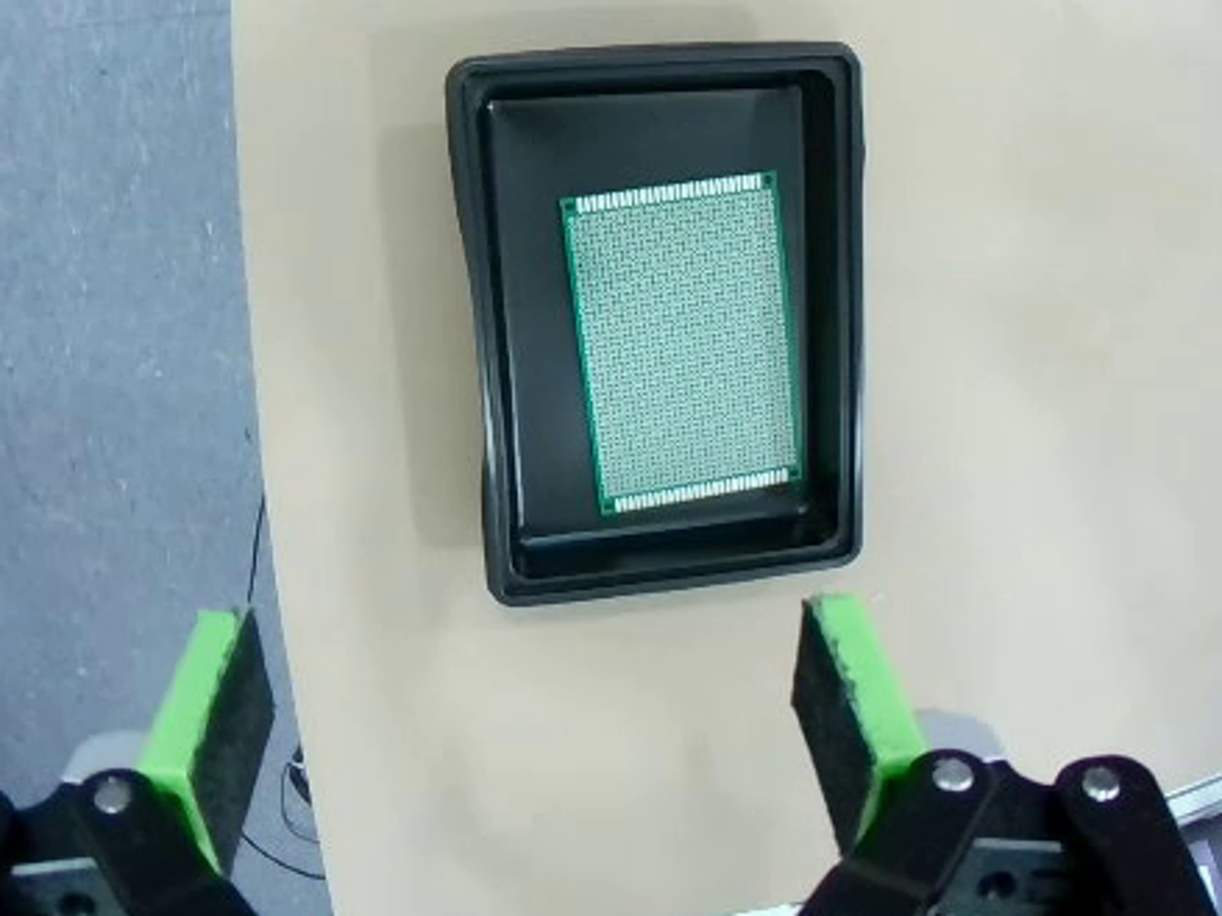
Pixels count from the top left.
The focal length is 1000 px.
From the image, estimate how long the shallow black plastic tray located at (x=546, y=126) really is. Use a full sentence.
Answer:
The object referred to as the shallow black plastic tray located at (x=546, y=126) is roughly 18.7 cm long.
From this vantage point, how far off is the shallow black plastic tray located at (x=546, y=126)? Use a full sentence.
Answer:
The z-distance from the camera to the shallow black plastic tray located at (x=546, y=126) is 34.2 cm.
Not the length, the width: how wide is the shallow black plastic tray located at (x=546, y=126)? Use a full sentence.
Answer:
The breadth of the shallow black plastic tray located at (x=546, y=126) is about 13.2 cm.
